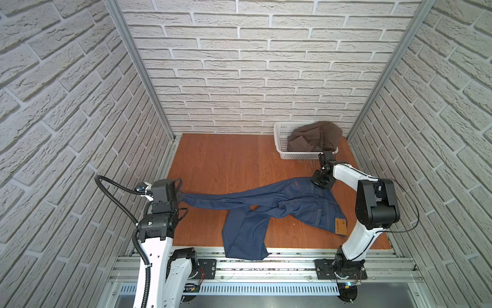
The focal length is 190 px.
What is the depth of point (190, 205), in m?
0.761
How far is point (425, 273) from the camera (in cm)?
73.3
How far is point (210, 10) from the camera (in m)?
0.739
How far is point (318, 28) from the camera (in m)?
0.799
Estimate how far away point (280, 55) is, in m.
0.884
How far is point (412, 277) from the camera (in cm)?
75.0
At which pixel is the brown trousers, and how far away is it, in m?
(319, 136), 1.132 m
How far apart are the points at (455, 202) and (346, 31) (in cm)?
77.0
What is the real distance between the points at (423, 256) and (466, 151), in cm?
43.9
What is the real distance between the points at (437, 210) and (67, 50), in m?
1.326
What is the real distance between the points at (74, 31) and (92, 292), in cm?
86.1
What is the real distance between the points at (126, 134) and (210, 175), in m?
0.447
